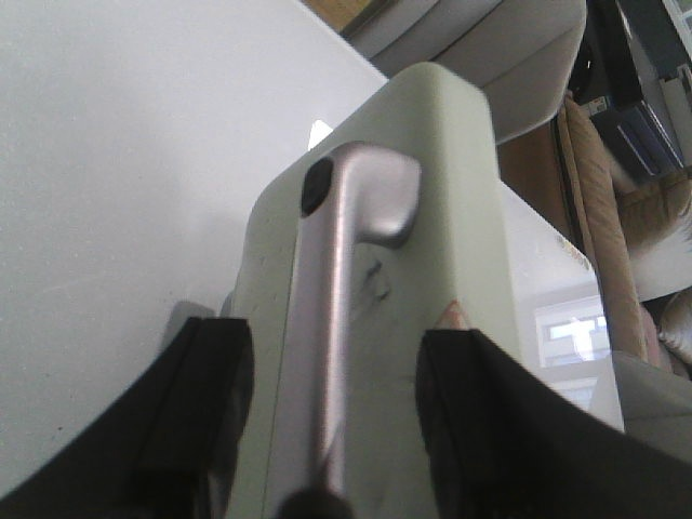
[request] What's the z-distance of point (94, 37) from the camera?
a) 0.652 metres
b) 0.384 metres
[reply] b) 0.384 metres
[request] In this picture, how far from the camera is point (49, 208)?
a) 0.321 metres
b) 0.148 metres
c) 0.068 metres
d) 0.696 metres
[reply] a) 0.321 metres
[request] Estimate the distance between the camera and point (583, 383).
a) 0.405 metres
b) 0.851 metres
[reply] b) 0.851 metres
[request] Tell me if point (114, 108) is beyond 0.6 metres from the camera.
a) Yes
b) No
[reply] b) No
[request] point (482, 487) or point (152, 109) nearer to camera
a) point (482, 487)
b) point (152, 109)
[reply] a) point (482, 487)
[request] For the log: distance between point (49, 208) and point (94, 37)?
a) 0.141 metres
b) 0.205 metres
[reply] a) 0.141 metres
[request] Point (388, 388) and point (114, 108): distance?
a) 0.303 metres
b) 0.470 metres
[reply] a) 0.303 metres
[request] How far does point (388, 388) lie from the point of view of this shot?
a) 0.174 metres
b) 0.060 metres
c) 0.102 metres
[reply] a) 0.174 metres
